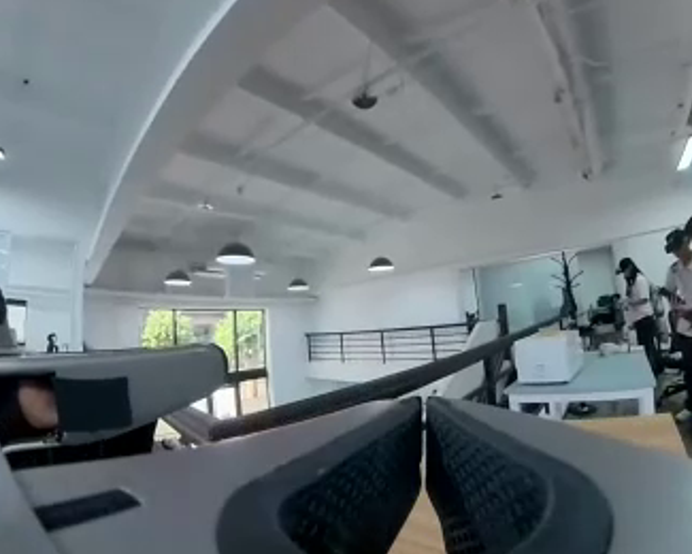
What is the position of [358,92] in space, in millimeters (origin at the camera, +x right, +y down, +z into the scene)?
(46, -1381, 2221)

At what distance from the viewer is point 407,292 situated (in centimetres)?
700.6

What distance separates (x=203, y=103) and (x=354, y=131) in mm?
2957

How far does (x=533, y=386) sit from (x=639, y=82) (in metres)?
3.41

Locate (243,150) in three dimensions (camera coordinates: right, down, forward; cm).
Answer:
(-143.5, -167.3, 423.6)

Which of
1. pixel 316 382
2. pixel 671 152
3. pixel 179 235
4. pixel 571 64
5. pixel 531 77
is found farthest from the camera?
pixel 316 382

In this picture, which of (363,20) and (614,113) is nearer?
(363,20)

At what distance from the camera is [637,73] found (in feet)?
6.54

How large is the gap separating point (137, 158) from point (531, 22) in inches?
119.11

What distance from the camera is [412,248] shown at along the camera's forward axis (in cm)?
690.9

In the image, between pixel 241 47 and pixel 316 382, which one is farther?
pixel 316 382

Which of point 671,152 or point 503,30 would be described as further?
point 671,152

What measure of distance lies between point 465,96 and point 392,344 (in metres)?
5.42

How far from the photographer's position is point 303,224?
6620 mm

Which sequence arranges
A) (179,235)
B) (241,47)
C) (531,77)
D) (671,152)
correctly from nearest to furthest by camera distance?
(241,47) → (531,77) → (671,152) → (179,235)

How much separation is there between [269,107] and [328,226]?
3772 millimetres

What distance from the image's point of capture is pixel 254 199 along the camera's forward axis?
575.7cm

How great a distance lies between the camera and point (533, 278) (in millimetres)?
5615

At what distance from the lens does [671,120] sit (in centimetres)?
249.0

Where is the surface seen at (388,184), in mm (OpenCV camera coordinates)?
(713, -1632, 5494)

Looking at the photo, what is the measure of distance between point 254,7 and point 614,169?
587.7 cm

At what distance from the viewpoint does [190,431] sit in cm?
71.3

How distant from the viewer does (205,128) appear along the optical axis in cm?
374.0
